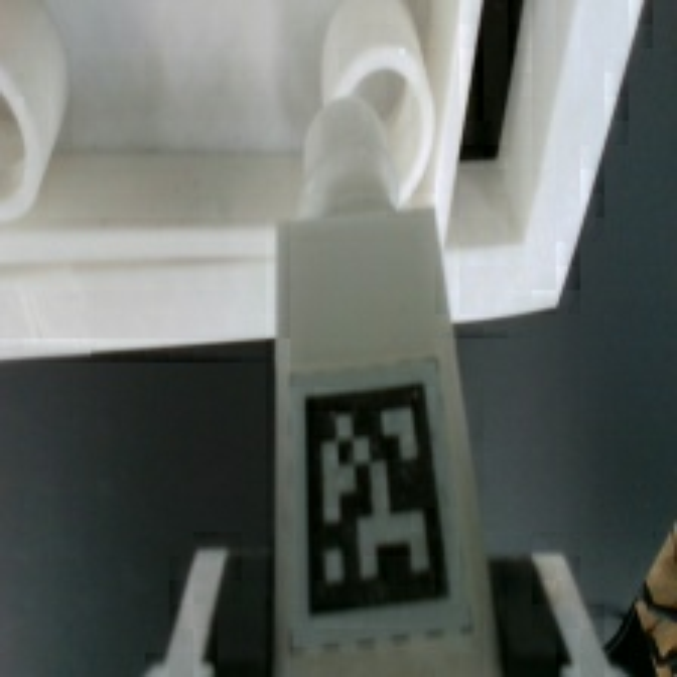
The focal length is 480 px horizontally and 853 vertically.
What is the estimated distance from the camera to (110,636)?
0.998ft

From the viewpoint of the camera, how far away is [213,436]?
238 mm

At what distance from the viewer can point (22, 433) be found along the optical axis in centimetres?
22.3

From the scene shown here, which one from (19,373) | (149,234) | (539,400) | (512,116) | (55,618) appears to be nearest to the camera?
(149,234)

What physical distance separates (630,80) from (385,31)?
105mm

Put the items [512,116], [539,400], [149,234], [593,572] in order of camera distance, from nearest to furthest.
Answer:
[149,234]
[512,116]
[539,400]
[593,572]

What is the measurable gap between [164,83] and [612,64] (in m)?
0.140

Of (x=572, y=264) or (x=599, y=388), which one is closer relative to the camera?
(x=572, y=264)

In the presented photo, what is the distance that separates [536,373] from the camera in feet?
0.800

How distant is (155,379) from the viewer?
21.8cm

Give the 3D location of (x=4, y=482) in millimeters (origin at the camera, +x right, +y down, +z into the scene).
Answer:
(-167, 41, 235)

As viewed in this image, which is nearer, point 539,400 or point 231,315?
point 231,315

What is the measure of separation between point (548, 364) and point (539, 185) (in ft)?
0.321

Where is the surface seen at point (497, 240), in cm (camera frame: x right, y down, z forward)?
(5.5, -1.9, 16.9)

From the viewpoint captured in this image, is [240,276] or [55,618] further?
[55,618]

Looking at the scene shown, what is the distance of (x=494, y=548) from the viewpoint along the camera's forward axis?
310 mm

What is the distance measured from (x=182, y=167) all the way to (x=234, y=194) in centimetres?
2.0

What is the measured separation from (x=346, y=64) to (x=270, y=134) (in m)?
0.040

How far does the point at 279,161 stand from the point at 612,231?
147 mm

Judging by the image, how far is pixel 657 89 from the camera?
0.602ft

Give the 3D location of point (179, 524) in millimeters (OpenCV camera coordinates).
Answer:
(-90, 60, 265)

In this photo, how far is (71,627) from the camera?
29.5 cm

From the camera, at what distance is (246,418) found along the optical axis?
23.5 cm
